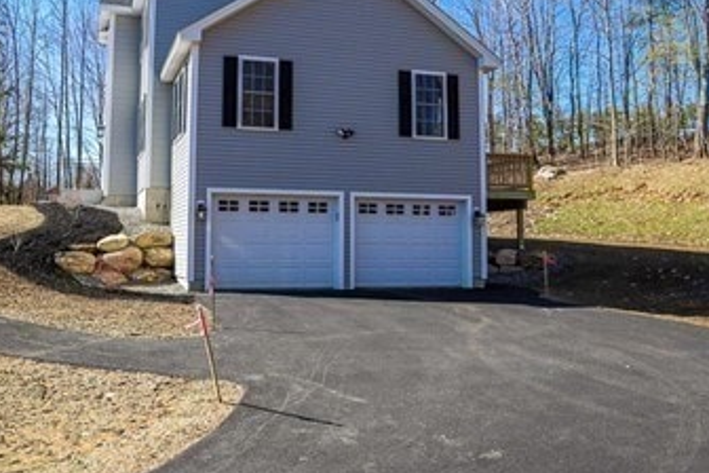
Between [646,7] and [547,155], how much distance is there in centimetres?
770

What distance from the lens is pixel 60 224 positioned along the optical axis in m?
16.7

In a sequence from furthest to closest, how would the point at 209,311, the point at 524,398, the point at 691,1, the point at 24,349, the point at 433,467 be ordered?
the point at 691,1
the point at 209,311
the point at 24,349
the point at 524,398
the point at 433,467

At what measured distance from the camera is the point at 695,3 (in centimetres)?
3004

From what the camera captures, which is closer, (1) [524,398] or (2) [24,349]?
(1) [524,398]

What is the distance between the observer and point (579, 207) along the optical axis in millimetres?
25178

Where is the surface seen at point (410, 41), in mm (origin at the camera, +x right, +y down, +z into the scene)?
(1221, -4290, 15705)

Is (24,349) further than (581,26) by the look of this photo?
No

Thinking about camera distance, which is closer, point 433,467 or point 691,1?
point 433,467

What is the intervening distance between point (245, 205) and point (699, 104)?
2104cm

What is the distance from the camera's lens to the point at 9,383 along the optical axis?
747 cm

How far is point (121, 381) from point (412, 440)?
3.37m

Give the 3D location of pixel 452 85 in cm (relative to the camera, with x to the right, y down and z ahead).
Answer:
(216, -336, 1600)

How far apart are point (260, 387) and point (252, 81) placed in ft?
28.0

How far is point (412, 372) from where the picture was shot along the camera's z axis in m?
8.14

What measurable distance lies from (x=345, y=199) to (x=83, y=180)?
88.8 feet

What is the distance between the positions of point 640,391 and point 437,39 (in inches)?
409

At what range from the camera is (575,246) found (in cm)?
2038

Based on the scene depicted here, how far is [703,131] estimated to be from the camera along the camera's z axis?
2738 centimetres

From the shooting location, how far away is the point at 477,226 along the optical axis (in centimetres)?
1613

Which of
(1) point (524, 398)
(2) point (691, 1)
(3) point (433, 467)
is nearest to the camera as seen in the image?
(3) point (433, 467)

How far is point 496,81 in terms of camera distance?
3499 cm

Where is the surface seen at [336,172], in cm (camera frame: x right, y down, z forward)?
(-38, -135, 1499)
